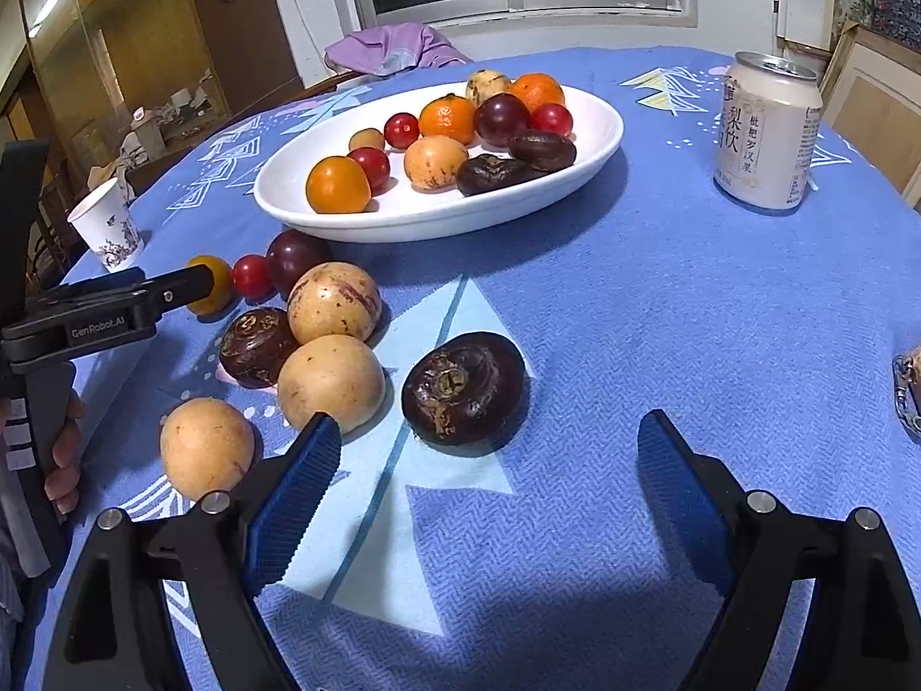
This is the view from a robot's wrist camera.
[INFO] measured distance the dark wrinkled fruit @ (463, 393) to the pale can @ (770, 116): 212 millimeters
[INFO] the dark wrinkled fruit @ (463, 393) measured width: 46 millimeters
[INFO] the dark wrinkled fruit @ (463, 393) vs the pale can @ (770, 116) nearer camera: the dark wrinkled fruit
